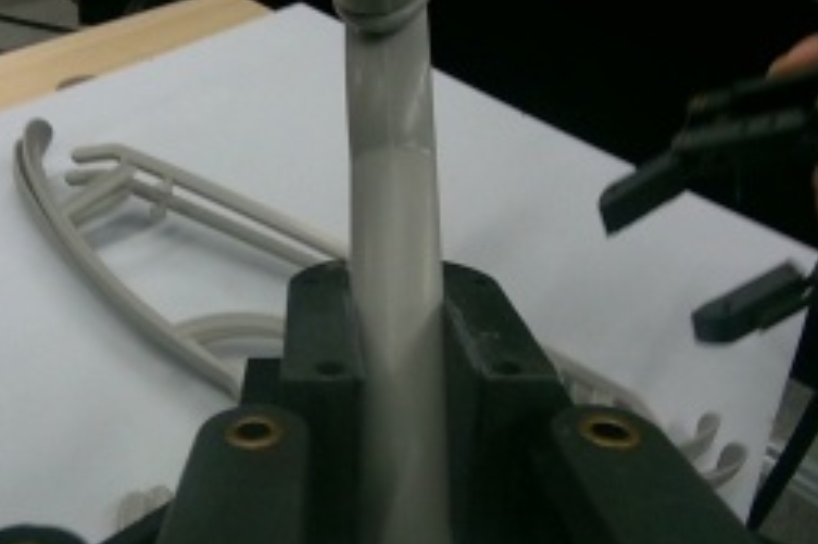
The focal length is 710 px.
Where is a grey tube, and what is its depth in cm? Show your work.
Position in the image: (395, 369)
Opposite edges: (350, 272), (441, 267)
Apparent size = √((441 − 350)² + (272 − 267)²) = 91 px
Real size ≈ 1.3 cm
Distance from the camera = focal length × real size / apparent size = 710 × 1.3 / 91 = 10.1 cm
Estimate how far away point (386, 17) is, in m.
0.109
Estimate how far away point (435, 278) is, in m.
0.102
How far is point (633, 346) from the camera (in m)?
0.424
